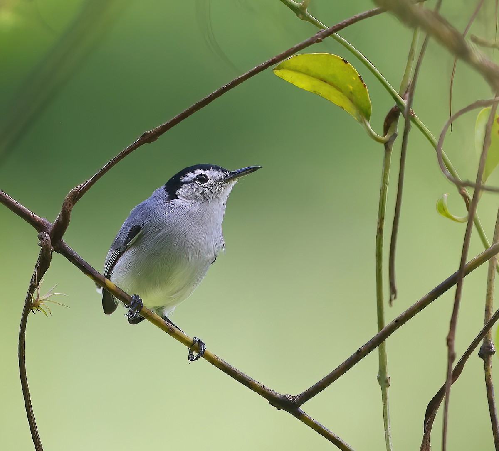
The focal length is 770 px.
the bird seen at (170, 241) depth (cm): 22.6
